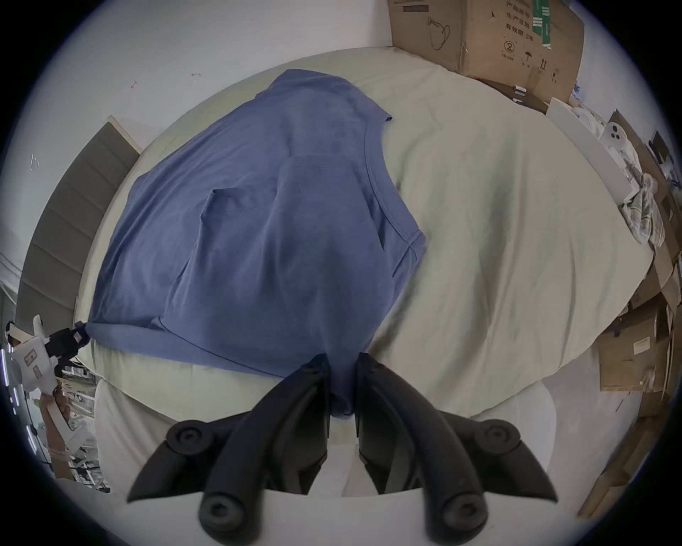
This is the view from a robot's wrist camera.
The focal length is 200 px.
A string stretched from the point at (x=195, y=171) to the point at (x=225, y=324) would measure 10.4 inches.
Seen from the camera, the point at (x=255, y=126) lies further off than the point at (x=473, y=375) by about 5.8 inches.
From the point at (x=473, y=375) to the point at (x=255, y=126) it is 15.9 inches.
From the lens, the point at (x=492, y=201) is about 5.5 inches away.
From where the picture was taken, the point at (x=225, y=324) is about 5.8 inches away.
